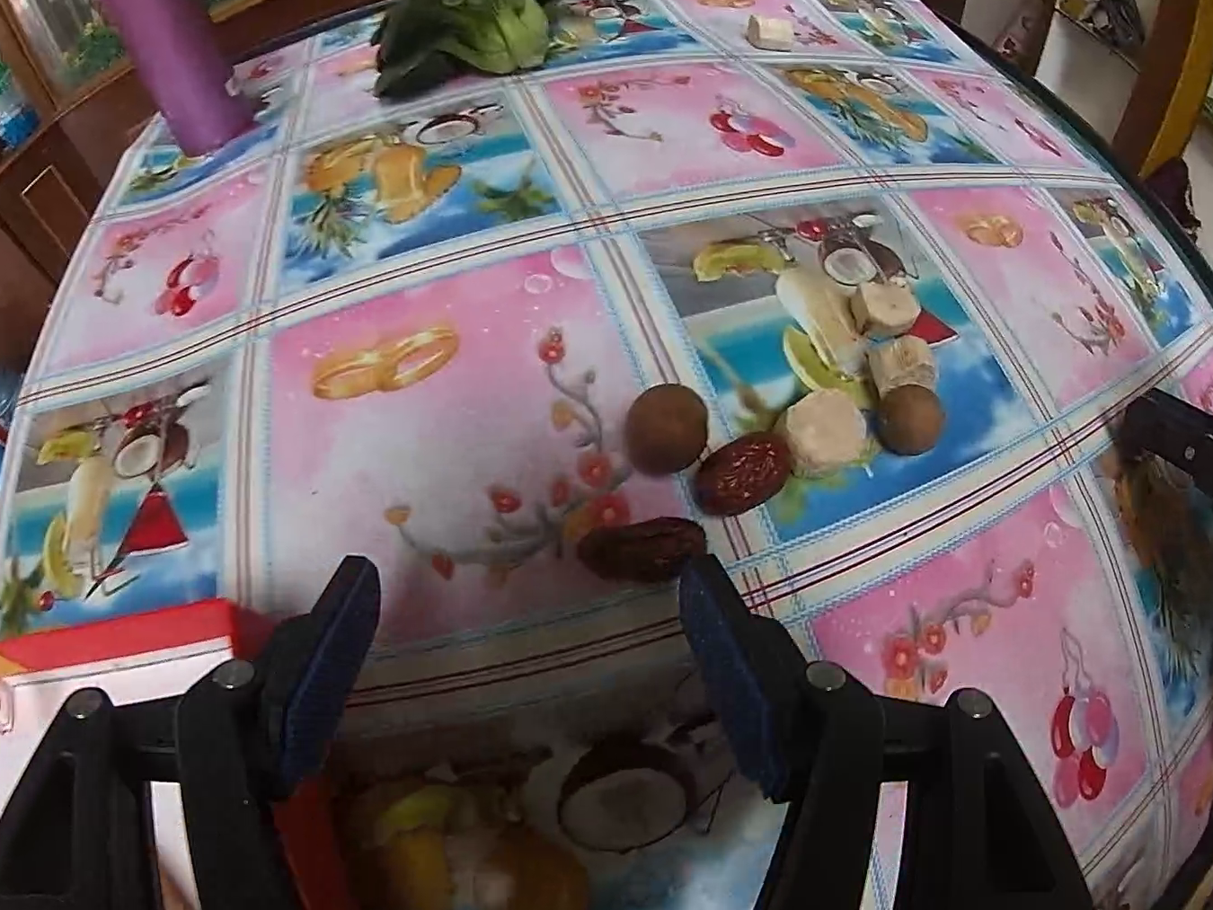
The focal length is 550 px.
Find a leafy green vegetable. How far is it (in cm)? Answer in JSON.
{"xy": [480, 14], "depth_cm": 24.6}
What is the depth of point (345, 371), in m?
0.19
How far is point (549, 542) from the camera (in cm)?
14.8
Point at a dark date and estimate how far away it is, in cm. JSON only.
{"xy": [646, 549], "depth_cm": 13.0}
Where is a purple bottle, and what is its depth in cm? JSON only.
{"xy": [165, 32], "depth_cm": 22.6}
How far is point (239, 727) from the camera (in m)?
0.06
